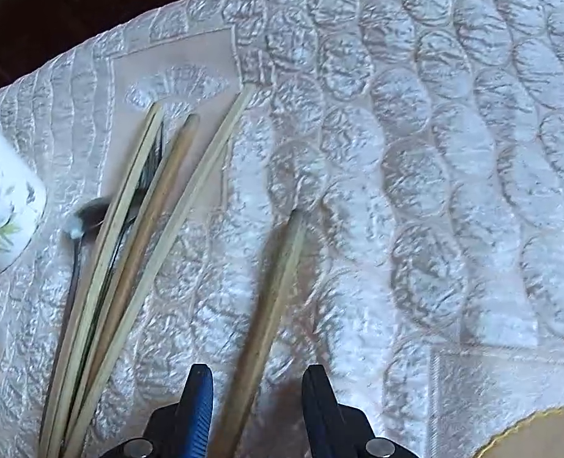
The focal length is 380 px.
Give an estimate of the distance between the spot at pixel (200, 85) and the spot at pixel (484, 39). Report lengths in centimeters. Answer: 17
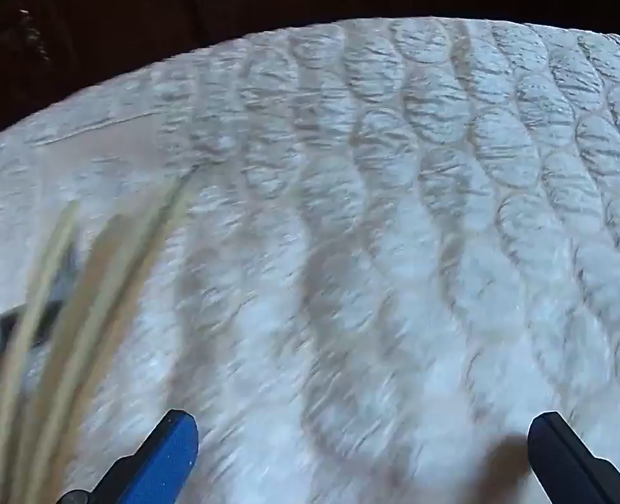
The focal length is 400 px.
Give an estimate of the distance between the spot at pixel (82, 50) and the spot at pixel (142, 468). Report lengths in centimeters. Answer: 59
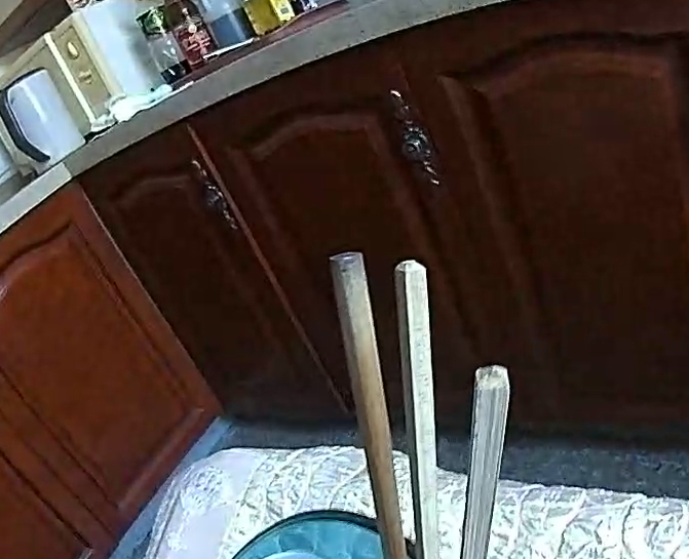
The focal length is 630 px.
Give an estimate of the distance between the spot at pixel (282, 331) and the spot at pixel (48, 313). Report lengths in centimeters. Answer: 47
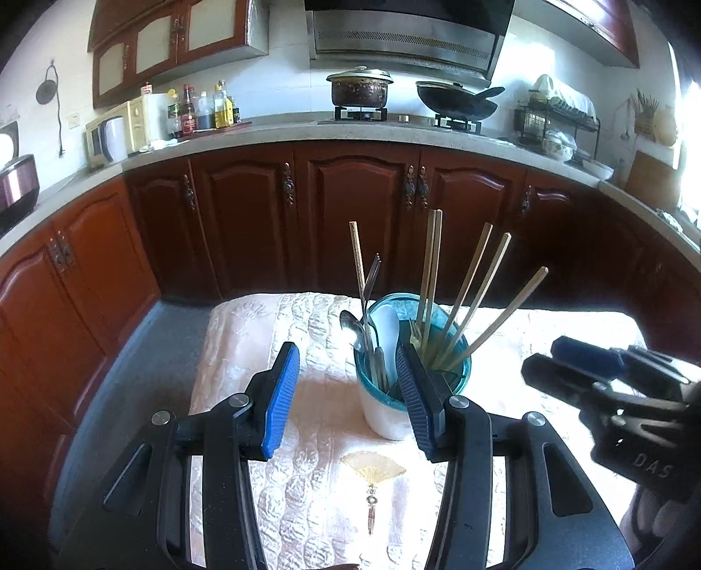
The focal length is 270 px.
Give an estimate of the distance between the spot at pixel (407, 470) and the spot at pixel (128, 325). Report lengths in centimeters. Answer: 126
